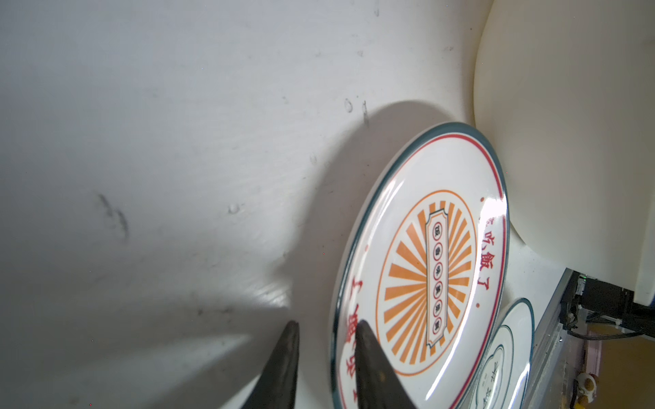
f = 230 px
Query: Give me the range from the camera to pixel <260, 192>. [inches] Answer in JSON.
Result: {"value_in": 3.2}
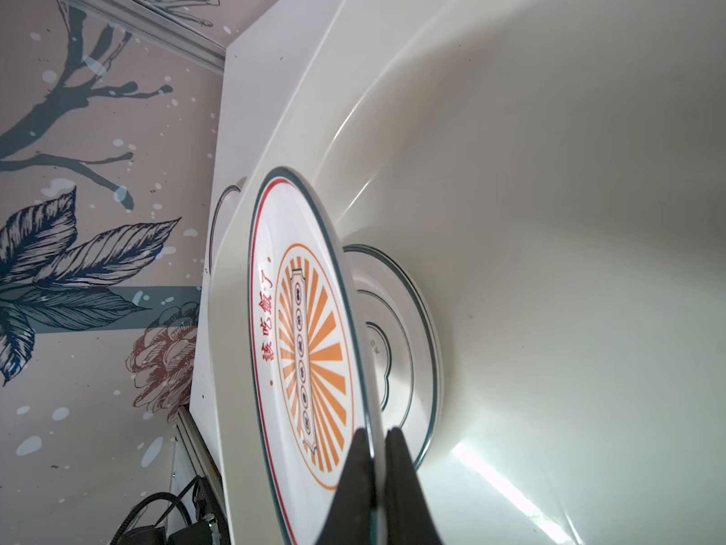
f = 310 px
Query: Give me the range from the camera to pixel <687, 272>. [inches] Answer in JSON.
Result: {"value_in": 4.8}
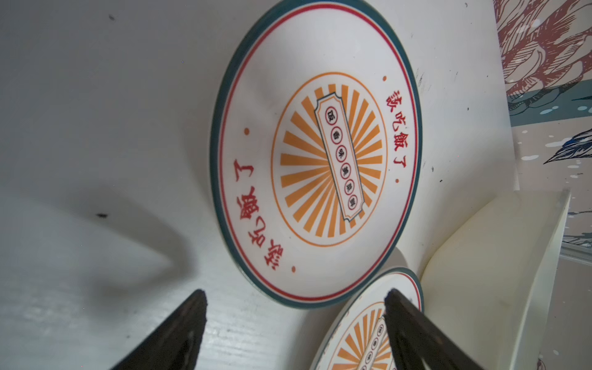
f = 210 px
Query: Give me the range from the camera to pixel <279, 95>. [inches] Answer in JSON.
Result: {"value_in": 4.5}
